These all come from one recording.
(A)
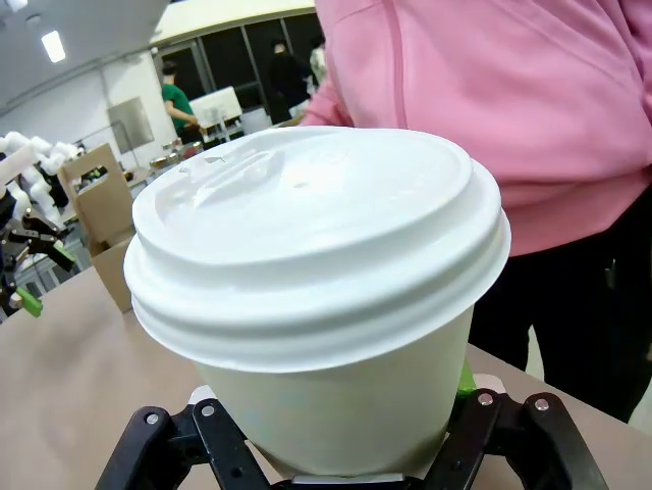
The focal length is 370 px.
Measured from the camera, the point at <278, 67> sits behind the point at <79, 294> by 3.43 meters.
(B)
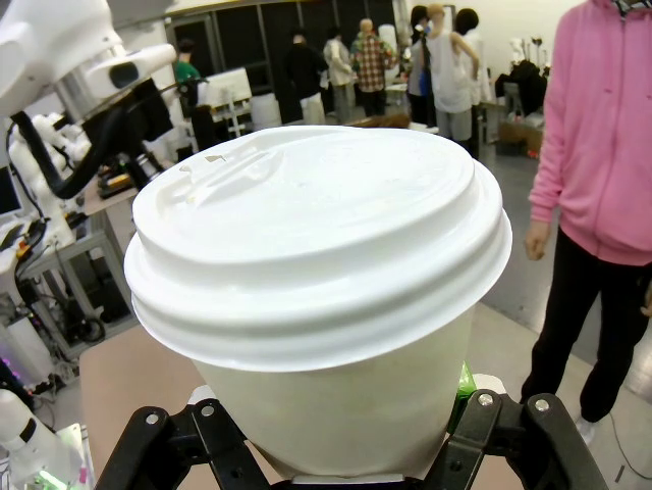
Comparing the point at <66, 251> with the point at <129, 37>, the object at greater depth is the point at <129, 37>.
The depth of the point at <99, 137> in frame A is 4.91 meters.
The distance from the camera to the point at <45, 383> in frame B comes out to 1.80 meters.
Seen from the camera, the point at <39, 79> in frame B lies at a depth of 0.24 meters.
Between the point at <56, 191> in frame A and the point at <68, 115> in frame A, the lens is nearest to the point at <56, 191> in frame A.
